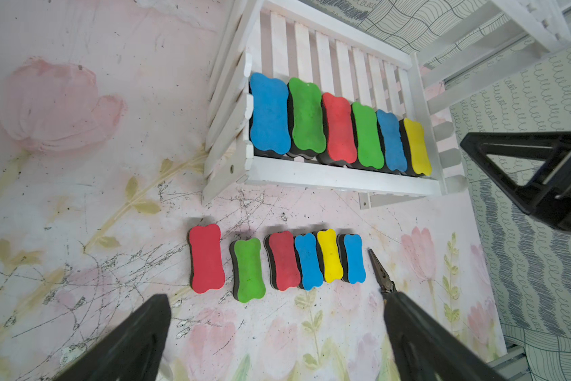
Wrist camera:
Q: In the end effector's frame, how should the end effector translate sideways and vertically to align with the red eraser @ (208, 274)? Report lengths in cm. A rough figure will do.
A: left 8 cm, down 13 cm
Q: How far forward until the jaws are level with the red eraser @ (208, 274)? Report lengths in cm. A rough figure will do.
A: 13 cm
